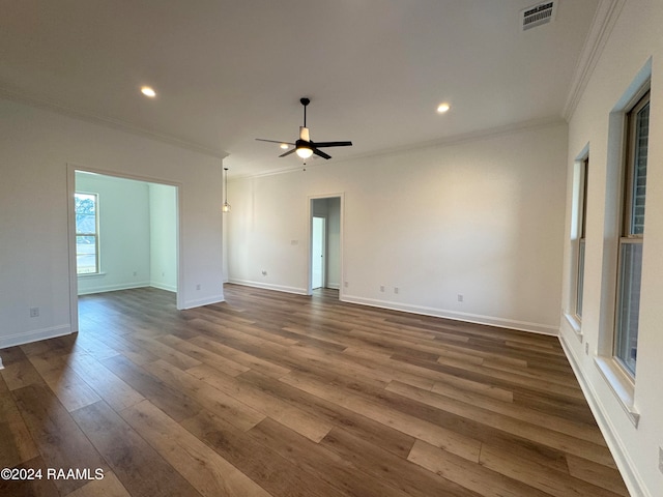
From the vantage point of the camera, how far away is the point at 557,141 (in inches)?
147

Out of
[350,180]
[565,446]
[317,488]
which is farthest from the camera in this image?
[350,180]

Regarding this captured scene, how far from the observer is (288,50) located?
7.92 feet

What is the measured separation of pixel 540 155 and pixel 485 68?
6.40 ft

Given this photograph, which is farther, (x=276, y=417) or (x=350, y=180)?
(x=350, y=180)

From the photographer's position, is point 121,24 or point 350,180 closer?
point 121,24

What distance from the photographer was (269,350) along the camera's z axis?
10.7ft

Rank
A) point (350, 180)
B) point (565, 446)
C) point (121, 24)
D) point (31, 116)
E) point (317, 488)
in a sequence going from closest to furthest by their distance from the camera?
point (317, 488) → point (565, 446) → point (121, 24) → point (31, 116) → point (350, 180)

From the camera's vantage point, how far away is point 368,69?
268 cm

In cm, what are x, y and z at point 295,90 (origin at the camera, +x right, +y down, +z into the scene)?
(-41, -181, 307)

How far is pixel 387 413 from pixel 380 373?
63 centimetres

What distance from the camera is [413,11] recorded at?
78.5 inches

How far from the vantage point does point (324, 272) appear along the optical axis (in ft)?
24.5

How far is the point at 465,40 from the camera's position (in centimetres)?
227

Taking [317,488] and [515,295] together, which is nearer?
[317,488]

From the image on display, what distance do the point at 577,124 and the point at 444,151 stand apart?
5.76 ft

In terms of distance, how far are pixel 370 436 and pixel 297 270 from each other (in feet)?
15.8

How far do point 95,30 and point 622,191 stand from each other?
14.2 ft

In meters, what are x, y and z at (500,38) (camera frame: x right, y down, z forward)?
(1.43, -1.76, 2.25)

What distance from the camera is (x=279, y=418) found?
2.03 metres

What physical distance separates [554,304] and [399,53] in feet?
12.8

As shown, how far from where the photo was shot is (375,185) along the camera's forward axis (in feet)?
17.4

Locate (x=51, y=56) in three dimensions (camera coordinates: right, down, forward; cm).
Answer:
(-265, -182, 253)
